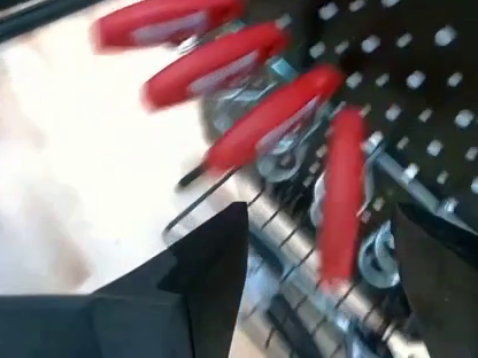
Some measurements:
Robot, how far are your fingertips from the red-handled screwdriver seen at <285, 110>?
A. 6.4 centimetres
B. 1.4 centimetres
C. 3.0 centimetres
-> A
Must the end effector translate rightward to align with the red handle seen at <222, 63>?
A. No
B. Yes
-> A
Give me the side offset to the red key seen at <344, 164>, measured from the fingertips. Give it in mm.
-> Right by 13 millimetres
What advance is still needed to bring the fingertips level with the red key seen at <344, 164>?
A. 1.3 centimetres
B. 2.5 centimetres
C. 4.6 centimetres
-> C
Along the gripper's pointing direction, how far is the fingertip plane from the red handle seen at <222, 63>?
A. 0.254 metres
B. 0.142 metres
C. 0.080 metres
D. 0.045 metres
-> C
